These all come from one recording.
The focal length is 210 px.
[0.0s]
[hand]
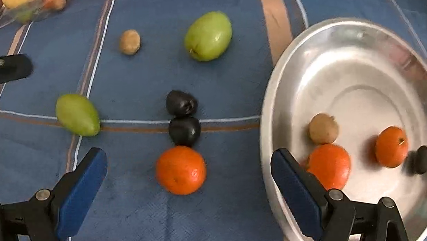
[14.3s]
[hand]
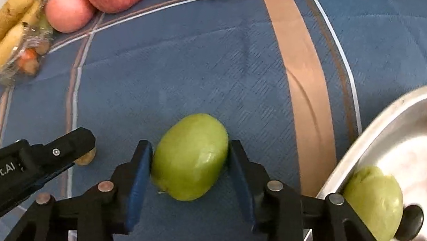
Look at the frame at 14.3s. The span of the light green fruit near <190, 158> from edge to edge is 3.6 centimeters.
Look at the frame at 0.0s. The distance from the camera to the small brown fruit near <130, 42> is 20.8 centimeters.
